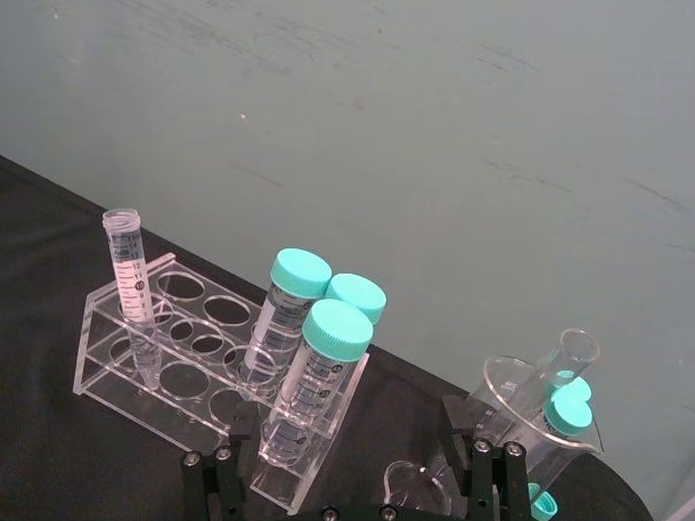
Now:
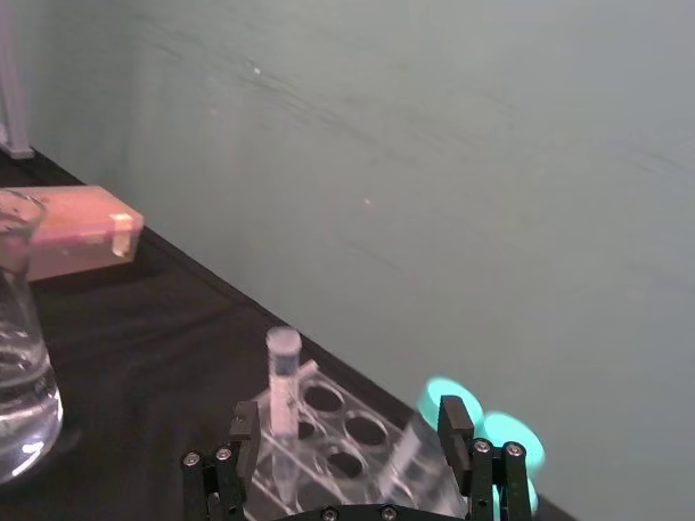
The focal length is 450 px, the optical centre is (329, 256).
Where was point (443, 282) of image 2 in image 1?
[324, 193]
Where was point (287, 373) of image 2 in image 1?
[130, 254]
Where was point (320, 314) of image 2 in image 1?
[206, 238]
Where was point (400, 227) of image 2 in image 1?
[278, 140]
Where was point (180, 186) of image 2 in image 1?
[29, 109]
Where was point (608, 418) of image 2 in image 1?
[474, 304]
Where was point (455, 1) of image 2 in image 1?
out of view
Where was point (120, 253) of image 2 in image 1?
out of view
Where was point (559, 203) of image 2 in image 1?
[426, 107]
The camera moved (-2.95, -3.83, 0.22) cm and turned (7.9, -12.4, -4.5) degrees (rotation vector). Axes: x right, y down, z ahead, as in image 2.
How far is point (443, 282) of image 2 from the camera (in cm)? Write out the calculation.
Match in image 1: (324, 193)
Lens distortion: small
With the camera's turn undone = (324, 193) rotated by (-7.9, 12.4, 4.5) degrees = (425, 259)
Parallax in y = 259 − 282 = -23 px
Pixels from centre = 259 − 256 = 3 px
Depth = (focal length × move down − pixels from centre × move ahead) ÷ parallax = (450 × (-3.83) − 3 × 0.22) ÷ (-23) = (-1723.5 − 0.66) ÷ (-23) = -1724.16 ÷ (-23) = 75.0 cm
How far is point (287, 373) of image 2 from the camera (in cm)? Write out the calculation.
Match in image 1: (130, 254)
Lens distortion: small
With the camera's turn undone = (130, 254) rotated by (-7.9, 12.4, 4.5) degrees = (235, 304)
Parallax in y = 304 − 373 = -69 px
Pixels from centre = 304 − 256 = 48 px
Depth = (focal length × move down − pixels from centre × move ahead) ÷ parallax = (450 × (-3.83) − 48 × 0.22) ÷ (-69) = (-1723.5 − 10.56) ÷ (-69) = -1734.06 ÷ (-69) = 25.1 cm
